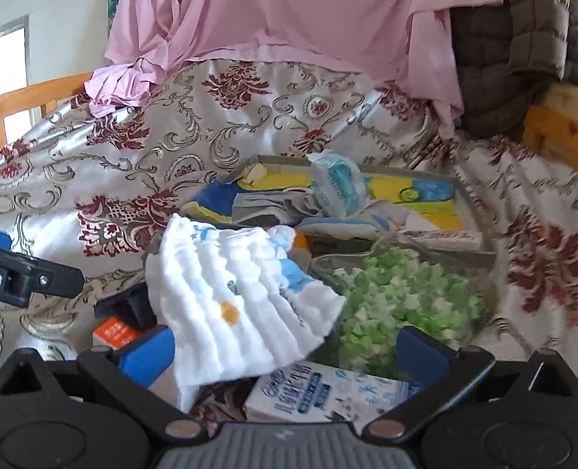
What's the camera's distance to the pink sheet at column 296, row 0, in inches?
35.7 inches
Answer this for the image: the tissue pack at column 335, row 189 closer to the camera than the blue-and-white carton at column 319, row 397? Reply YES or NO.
NO
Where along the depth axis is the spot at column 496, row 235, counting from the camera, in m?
0.400 meters
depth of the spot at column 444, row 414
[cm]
5.7 centimeters
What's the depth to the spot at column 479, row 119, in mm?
689 millimeters
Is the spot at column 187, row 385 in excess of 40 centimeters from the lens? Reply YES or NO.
NO
